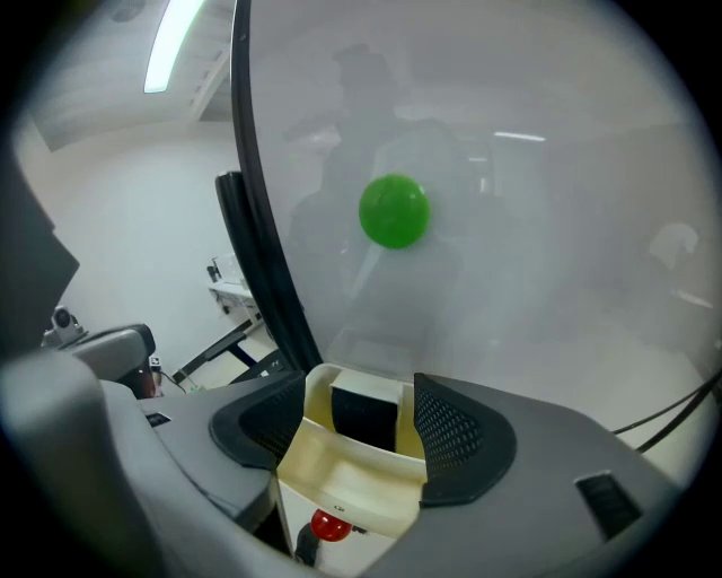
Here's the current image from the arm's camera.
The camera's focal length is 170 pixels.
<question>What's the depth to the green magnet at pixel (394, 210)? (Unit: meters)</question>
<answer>0.078</answer>
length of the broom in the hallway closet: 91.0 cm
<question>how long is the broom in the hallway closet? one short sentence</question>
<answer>the broom is 91.0 cm long.</answer>
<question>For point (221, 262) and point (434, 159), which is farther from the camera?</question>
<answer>point (221, 262)</answer>
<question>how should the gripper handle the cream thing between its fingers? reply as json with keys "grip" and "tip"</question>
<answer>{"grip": "hold it firmly by its sides without squeezing too hard", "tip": "keep it steady and open side up so nothing inside falls out"}</answer>
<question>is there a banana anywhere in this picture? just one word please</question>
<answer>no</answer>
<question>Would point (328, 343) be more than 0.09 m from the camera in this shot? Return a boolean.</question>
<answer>True</answer>
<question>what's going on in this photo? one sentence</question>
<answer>a gripper is holding a cream container with a black piece inside, in front of a shiny whiteboard with a round green thing on it.</answer>
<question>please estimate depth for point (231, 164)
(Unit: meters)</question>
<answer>1.642</answer>
